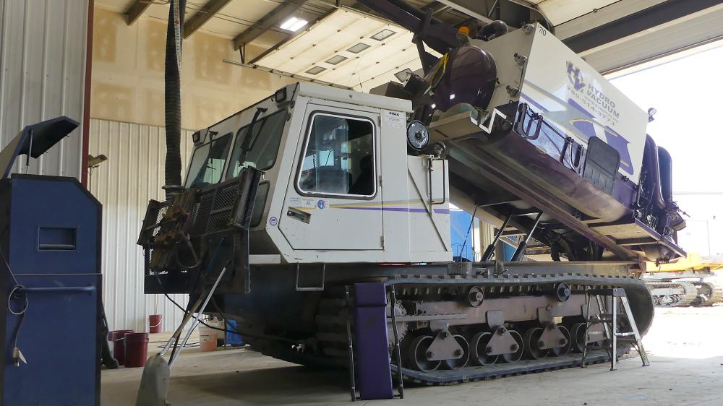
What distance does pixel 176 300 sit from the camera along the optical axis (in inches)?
624

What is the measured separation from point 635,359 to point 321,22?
390 inches

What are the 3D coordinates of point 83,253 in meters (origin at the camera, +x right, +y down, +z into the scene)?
(-2.02, 0.37, 4.62)

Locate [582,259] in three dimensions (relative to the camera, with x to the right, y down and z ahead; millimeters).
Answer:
(3349, 861, 9625)

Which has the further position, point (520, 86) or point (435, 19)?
point (435, 19)

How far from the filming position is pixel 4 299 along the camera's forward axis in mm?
4348

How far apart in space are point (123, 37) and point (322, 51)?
16.2 feet

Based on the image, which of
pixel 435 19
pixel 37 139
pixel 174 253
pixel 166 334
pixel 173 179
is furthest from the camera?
pixel 166 334

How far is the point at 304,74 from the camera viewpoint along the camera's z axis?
18.1m

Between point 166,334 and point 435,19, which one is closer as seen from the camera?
point 435,19

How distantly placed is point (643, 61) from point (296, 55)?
27.7ft

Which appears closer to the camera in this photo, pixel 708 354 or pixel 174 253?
pixel 174 253

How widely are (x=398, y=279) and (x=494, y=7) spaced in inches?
334

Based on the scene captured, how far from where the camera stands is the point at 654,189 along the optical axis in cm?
891

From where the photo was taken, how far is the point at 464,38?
26.7ft

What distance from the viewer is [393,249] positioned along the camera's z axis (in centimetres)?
626

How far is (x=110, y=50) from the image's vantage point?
1543cm

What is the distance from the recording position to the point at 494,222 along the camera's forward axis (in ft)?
30.4

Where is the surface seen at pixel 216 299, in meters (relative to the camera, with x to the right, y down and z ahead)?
(-1.50, 1.00, 6.55)

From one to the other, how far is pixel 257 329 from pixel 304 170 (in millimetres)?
2449

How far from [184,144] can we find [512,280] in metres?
11.6

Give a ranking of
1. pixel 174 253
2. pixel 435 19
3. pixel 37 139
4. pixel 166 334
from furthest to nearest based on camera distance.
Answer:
pixel 166 334
pixel 435 19
pixel 174 253
pixel 37 139

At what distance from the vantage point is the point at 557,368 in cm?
786
